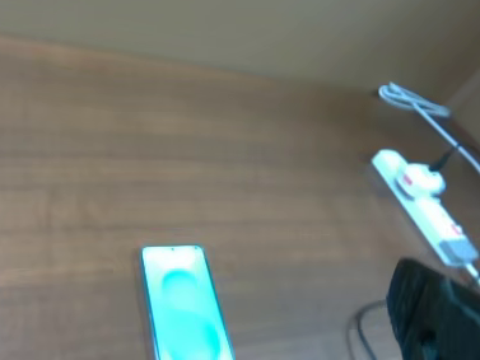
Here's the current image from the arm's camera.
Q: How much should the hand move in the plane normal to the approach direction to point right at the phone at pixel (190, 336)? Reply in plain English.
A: The alignment correction needed for the phone at pixel (190, 336) in the gripper's own frame is 0.4 centimetres to the left and 24.9 centimetres down.
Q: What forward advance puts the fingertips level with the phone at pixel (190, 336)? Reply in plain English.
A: Along the gripper's pointing direction, the phone at pixel (190, 336) lies ahead of the fingertips by 17.5 centimetres.
